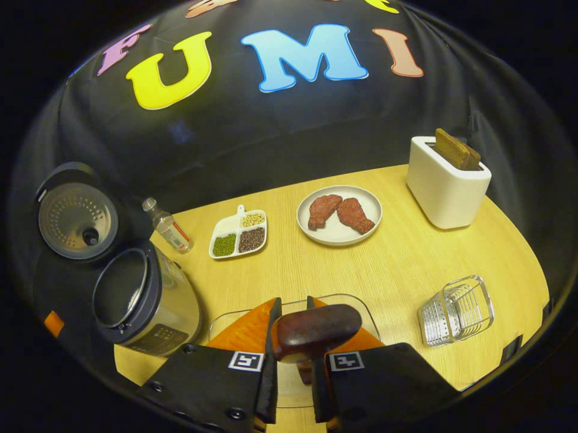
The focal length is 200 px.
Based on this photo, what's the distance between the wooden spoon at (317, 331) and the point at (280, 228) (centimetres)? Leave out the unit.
42.7
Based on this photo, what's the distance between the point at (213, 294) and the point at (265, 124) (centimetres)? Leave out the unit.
57.1
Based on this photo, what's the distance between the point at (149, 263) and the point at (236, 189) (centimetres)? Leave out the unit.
48.7
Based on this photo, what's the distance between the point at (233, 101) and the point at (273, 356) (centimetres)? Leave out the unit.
66.5
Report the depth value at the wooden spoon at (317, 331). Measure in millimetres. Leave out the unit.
64
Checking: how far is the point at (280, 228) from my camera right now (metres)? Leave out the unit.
0.489
